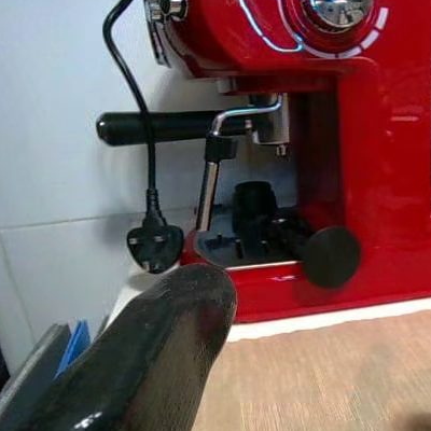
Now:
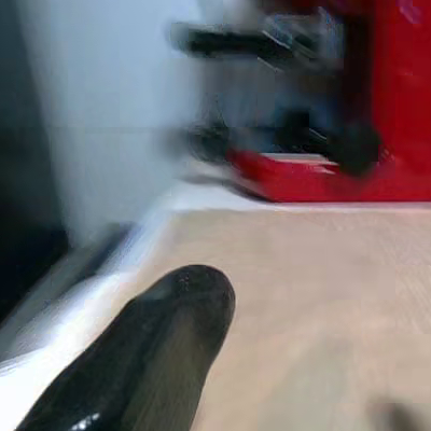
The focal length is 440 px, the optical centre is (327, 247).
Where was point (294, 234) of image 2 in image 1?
[267, 387]
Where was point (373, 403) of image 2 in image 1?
out of view
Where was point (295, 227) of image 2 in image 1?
[267, 372]
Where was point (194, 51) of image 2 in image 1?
[126, 143]
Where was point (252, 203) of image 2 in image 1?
hidden
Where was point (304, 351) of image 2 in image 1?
out of view
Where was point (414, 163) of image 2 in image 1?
[398, 257]
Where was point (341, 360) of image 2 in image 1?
out of view
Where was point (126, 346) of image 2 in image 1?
on the gripper
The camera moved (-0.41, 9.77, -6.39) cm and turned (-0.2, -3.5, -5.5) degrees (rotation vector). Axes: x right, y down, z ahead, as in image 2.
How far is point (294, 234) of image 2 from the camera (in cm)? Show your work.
Match in image 1: (267, 387)
Lens distortion: small
Without the rotation = (267, 387) rotated by (0.2, 3.5, 5.5) degrees = (281, 379)
Disparity in y = 379 - 234 = 145 px
Pixels from centre = 379 - 247 = 132 px
Depth = (focal length × move down - pixels from centre × move ahead) / disparity = (440 × 9.77 - 132 × (-6.39)) / 145 = (4298.8 - (-843.48)) / 145 = 5142.28 / 145 = 35.5 cm
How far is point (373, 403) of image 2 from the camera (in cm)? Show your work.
Match in image 1: out of view, so can't triangulate
Estimated depth ≈ 16.6 cm
